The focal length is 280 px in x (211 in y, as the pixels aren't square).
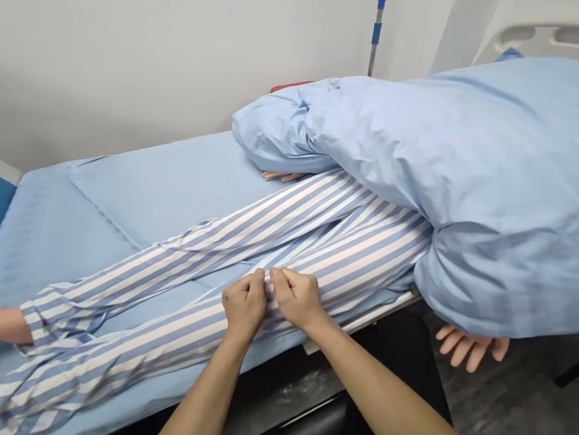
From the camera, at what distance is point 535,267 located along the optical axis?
0.33 m

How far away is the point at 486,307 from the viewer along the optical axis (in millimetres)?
402

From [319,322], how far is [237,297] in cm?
12.2

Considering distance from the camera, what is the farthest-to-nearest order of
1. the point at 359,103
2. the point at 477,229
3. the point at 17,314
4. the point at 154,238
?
1. the point at 154,238
2. the point at 17,314
3. the point at 359,103
4. the point at 477,229

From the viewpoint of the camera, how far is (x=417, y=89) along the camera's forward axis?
0.47 m

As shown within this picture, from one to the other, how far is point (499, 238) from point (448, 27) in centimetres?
135.2

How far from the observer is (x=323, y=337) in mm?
381

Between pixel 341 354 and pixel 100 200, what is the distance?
784 millimetres

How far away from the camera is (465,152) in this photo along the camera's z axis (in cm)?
35.8

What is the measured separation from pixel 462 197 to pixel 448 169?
5.5 cm

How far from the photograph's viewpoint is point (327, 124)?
1.705ft

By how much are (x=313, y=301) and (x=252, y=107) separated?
24.30 inches

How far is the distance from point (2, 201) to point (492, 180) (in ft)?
3.88

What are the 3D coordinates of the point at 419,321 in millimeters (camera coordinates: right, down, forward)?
(303, 309, 660)

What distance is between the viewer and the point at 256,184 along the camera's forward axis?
33.28 inches

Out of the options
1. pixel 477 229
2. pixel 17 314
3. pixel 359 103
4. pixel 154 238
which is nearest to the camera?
pixel 477 229

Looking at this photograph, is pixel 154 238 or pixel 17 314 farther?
pixel 154 238

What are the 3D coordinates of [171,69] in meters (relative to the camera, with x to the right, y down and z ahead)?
(-0.469, -0.778, 1.054)

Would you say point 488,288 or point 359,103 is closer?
point 488,288

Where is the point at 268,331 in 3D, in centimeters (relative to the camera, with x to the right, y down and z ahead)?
(-3.2, 24.6, 51.6)

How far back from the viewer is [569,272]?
32.6 cm

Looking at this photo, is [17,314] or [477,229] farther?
[17,314]

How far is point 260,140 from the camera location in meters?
0.68
